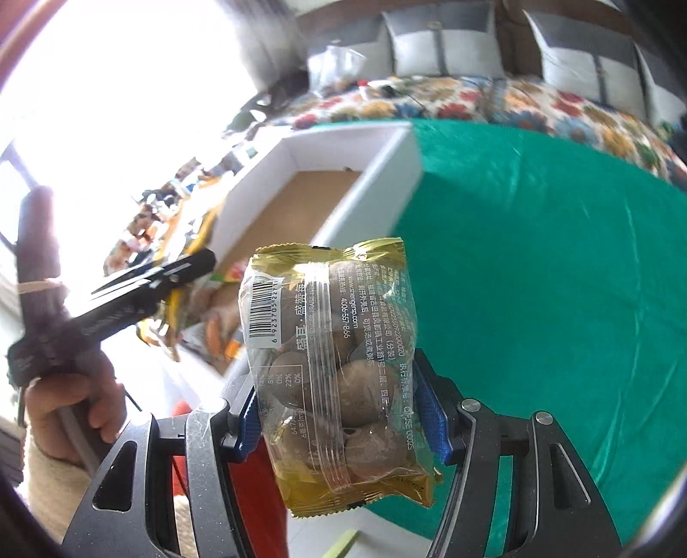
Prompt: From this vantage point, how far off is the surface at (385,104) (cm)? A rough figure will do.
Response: About 86 cm

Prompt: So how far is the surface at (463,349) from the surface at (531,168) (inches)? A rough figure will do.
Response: About 14 in

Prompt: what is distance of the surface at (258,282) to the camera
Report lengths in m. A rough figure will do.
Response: About 0.10 m

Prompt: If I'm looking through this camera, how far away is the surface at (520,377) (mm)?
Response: About 205 mm

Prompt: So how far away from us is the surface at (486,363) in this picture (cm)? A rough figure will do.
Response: About 23 cm

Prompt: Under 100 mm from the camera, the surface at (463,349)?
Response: No

